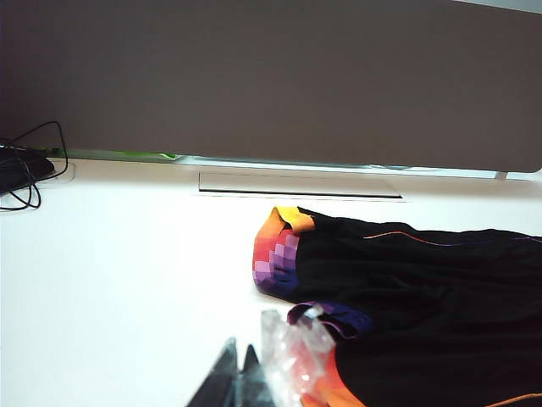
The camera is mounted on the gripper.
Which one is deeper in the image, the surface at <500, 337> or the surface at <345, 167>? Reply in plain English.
My answer is the surface at <345, 167>.
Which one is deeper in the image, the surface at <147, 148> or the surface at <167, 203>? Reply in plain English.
My answer is the surface at <147, 148>.
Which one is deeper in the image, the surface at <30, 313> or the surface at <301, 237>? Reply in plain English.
My answer is the surface at <301, 237>.
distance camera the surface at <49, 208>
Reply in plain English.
It's roughly 534 millimetres from the lens.
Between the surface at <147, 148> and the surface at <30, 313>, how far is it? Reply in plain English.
I'd say 429 millimetres.
